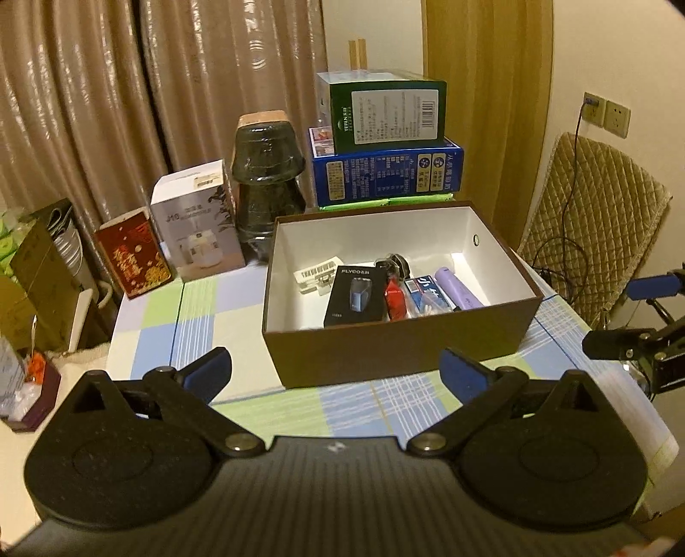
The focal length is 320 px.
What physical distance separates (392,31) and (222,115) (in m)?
0.868

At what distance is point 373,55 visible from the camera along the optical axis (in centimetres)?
81.2

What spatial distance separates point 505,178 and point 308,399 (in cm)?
89.5

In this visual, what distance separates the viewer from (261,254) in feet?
1.887

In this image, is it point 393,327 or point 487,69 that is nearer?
point 393,327

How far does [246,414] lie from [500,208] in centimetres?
97.3

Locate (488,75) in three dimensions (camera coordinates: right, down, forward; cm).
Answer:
(40.1, -52.1, 65.3)

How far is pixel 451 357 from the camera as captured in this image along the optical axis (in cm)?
12.1

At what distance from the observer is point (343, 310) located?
17.25 inches

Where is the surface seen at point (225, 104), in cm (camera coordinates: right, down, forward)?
(-49.0, -74.4, 121.2)

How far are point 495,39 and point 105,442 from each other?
965mm

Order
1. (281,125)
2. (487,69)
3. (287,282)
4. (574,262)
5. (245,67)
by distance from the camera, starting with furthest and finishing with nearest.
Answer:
(245,67)
(574,262)
(487,69)
(287,282)
(281,125)

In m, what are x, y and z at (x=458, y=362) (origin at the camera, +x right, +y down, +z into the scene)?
(0.047, 0.034, 0.114)

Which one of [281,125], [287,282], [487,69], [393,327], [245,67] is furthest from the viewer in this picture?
[245,67]

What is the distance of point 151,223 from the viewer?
1.637 ft

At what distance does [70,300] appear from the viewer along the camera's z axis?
0.978 m

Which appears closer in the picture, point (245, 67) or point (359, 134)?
point (359, 134)

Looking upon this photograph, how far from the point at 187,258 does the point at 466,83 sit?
29.90 inches

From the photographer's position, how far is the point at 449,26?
0.552 meters

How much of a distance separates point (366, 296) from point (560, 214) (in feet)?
2.516

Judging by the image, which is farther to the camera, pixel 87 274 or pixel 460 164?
pixel 87 274

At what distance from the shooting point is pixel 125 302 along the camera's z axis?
53.4cm

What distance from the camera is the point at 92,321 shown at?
1066mm
